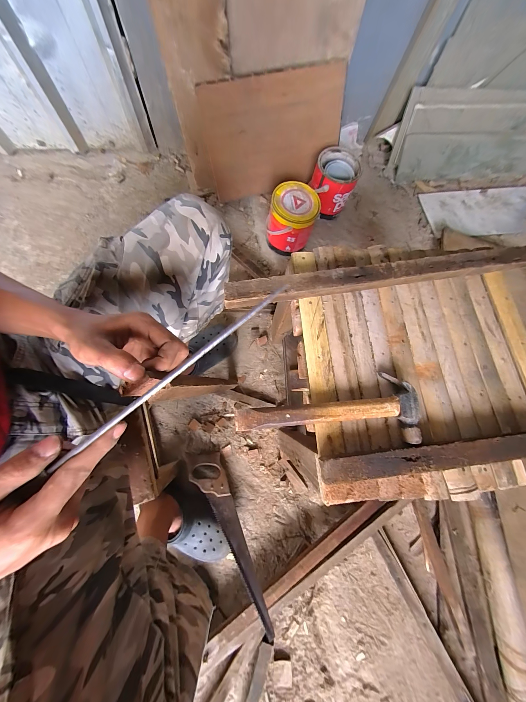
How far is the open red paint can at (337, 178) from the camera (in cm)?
86.4
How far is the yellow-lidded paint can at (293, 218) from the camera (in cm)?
76.9
